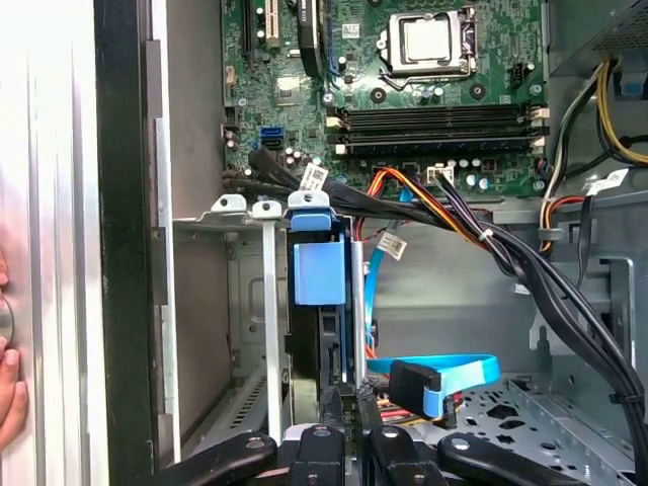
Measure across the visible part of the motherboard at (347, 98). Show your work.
Actual span ≈ 24.5 cm
Endpoints: (224, 98), (545, 98)
Apparent span = 545 - 224 = 321 px
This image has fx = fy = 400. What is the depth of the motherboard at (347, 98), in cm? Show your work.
Distance = focal length * actual span / apparent span = 400 * 24.5 / 321 = 30.5 cm
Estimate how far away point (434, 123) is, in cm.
29.8
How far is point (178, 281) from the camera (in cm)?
22.3
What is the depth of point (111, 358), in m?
0.157
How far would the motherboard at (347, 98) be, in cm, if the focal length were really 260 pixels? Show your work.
Distance = focal length * actual span / apparent span = 260 * 24.5 / 321 = 19.8 cm
